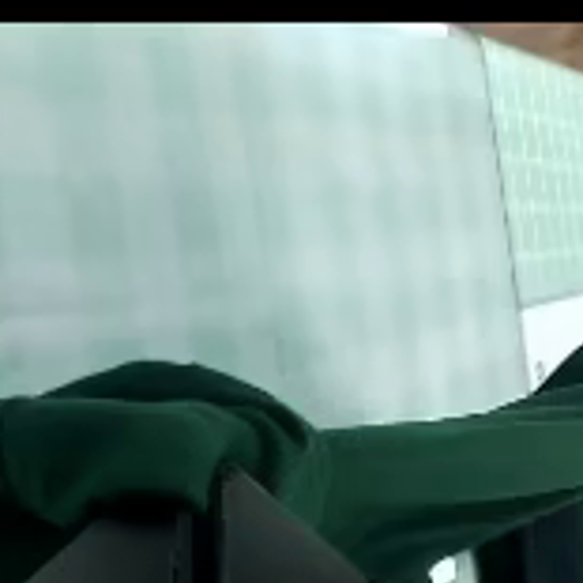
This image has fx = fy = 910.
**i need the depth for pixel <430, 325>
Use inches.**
approx. 27 in

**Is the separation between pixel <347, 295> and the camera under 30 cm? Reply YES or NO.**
NO

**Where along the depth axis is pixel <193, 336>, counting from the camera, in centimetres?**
approx. 47 cm

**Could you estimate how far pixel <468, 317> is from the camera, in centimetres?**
approx. 73 cm

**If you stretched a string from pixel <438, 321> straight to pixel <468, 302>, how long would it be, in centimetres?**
approx. 5 cm

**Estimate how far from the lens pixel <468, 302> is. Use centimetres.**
approx. 73 cm

